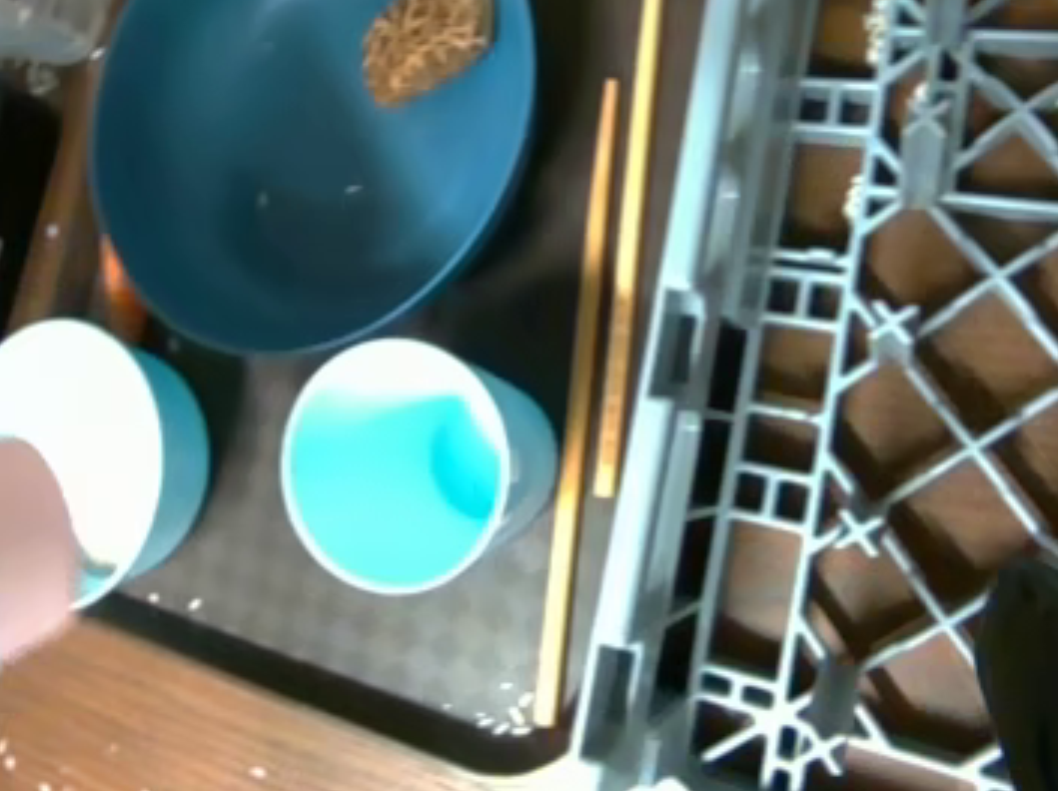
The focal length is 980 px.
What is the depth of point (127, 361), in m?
0.39
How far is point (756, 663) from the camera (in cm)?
32.5
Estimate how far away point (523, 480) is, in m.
0.30
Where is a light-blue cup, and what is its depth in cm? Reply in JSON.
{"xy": [418, 441], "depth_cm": 35.4}
